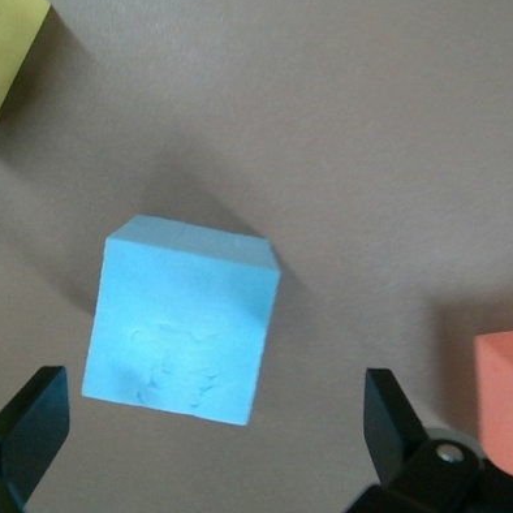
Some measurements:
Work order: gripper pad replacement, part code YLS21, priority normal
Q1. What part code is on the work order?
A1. The part code is YLS21.

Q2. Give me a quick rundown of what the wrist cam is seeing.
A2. A light blue block sits between two black gripper fingers on a plain grey surface. A yellow-green object is cut off at the top left corner, and a coral-red block is partly in view at the right edge.

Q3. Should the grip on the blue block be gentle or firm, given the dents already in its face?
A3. Gentle

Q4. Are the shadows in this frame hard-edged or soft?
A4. They're soft, with blurry edges.

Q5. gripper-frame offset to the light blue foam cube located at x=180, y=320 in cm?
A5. 1.3 cm left, 2.1 cm up, 1.3 cm forward

